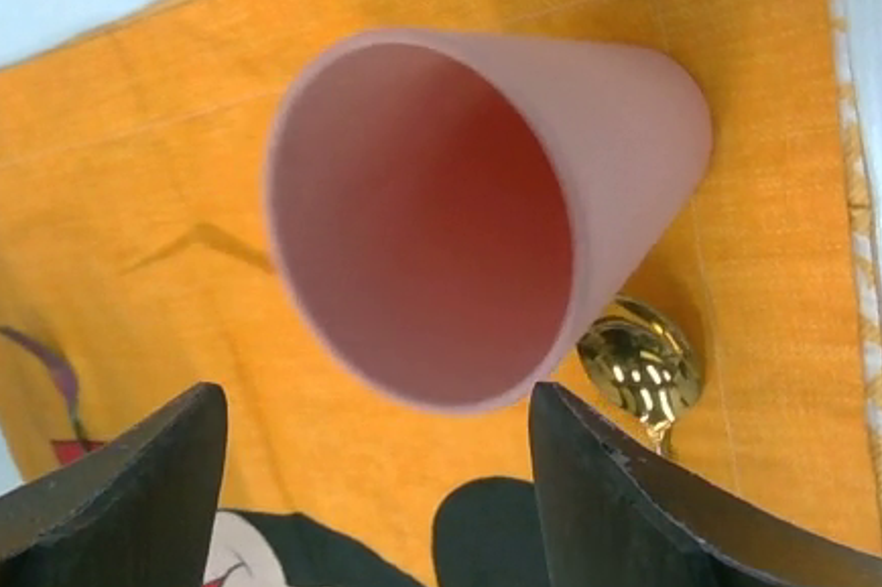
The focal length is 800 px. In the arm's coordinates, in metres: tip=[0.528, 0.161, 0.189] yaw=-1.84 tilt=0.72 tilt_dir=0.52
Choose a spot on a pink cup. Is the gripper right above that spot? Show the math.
Pink cup: at (470, 185)
Where the gripper would land: (627, 191)
Offset right in the picture ≈ -0.031 m
Offset up in the picture ≈ 0.012 m
Picture right, in the arm's axes = (cos(yaw), sin(yaw)) = (cos(-1.84), sin(-1.84)) = (-0.266, -0.964)
Picture up, in the arm's axes = (-sin(yaw), cos(yaw)) = (0.964, -0.266)
Move = offset right * picture right + offset up * picture up = -0.031 * (-0.266, -0.964) + 0.012 * (0.964, -0.266) = (0.020, 0.027) m
Goal = tip + move = (0.528, 0.161) + (0.020, 0.027) = (0.548, 0.188) m
Length of the move = sqrt(0.020^2 + 0.027^2) = 0.034 m
Lined up (within 0.02 m)? 0.034 >= 0.02, so no
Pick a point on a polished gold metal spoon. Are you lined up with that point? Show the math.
Polished gold metal spoon: at (643, 366)
Where the gripper would land: (627, 191)
Offset right in the picture ≈ 0.017 m
Offset up in the picture ≈ -0.055 m
Picture right, in the arm's axes = (cos(yaw), sin(yaw)) = (cos(-1.84), sin(-1.84)) = (-0.266, -0.964)
Picture up, in the arm's axes = (-sin(yaw), cos(yaw)) = (0.964, -0.266)
Move = offset right * picture right + offset up * picture up = 0.017 * (-0.266, -0.964) + (-0.055) * (0.964, -0.266) = (-0.058, -0.002) m
Goal = tip + move = (0.528, 0.161) + (-0.058, -0.002) = (0.470, 0.159) m
Length of the move = sqrt((-0.058)^2 + (-0.002)^2) = 0.058 m
Lined up (within 0.02 m)? 0.058 >= 0.02, so no
